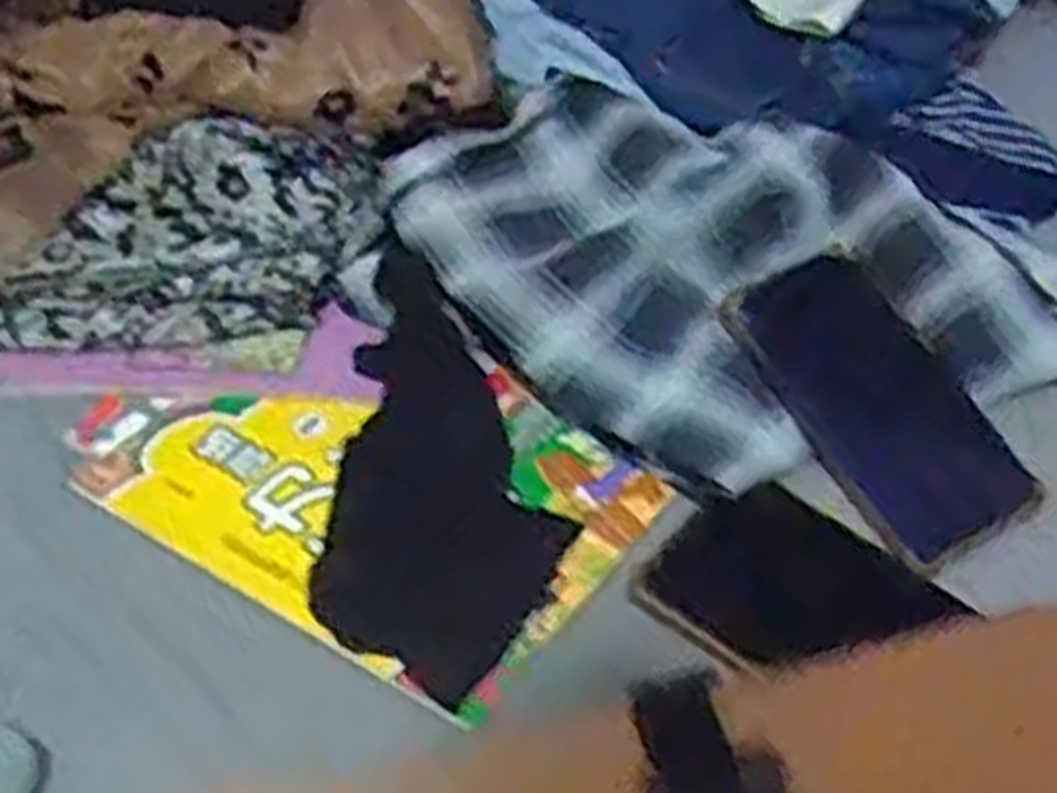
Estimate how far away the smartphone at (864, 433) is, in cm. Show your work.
Opposite edges: (768, 279), (979, 544)
Physical size across the line of sight ≈ 14.5 cm
Size in the image = √((979 − 768)² + (544 − 279)²) = 339 px
Focal length ≈ 1420 px
Depth = focal length × physical size / size in the image = 1420 × 14.5 / 339 = 60.7 cm
